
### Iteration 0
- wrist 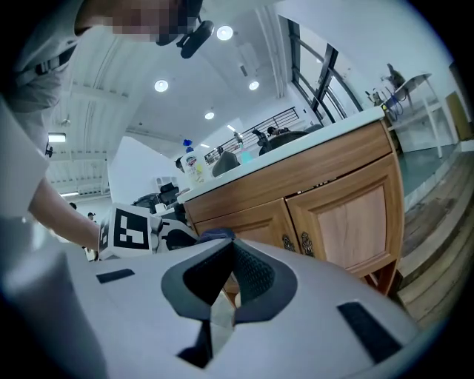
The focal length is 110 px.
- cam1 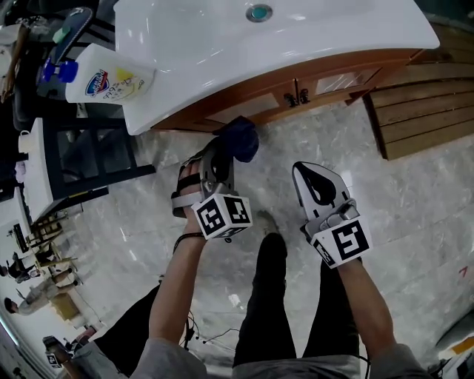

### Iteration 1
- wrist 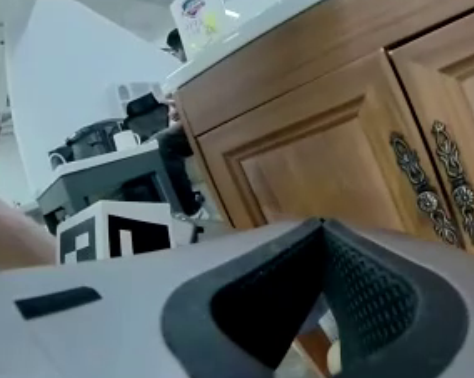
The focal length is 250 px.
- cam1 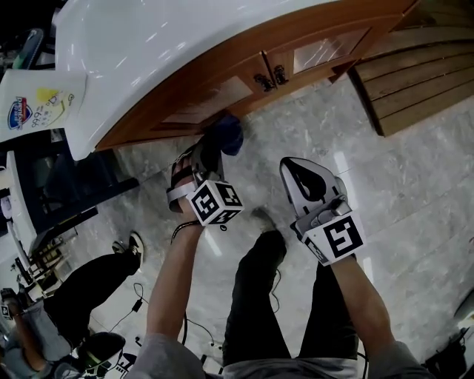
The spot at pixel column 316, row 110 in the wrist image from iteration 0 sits 3.56 m from the camera.
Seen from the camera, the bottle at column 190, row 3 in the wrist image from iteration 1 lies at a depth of 0.36 m.
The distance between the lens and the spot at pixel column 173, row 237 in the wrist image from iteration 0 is 0.20 m.
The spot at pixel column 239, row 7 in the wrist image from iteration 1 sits 5.51 m from the camera.
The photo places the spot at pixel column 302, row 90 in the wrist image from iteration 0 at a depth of 3.57 m.
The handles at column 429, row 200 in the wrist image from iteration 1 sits 0.21 m from the camera.
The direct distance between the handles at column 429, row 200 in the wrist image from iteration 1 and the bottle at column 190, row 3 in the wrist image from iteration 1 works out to 0.45 m.
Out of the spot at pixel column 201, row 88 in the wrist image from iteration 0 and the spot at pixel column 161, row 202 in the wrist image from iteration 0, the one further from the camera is the spot at pixel column 201, row 88 in the wrist image from iteration 0.
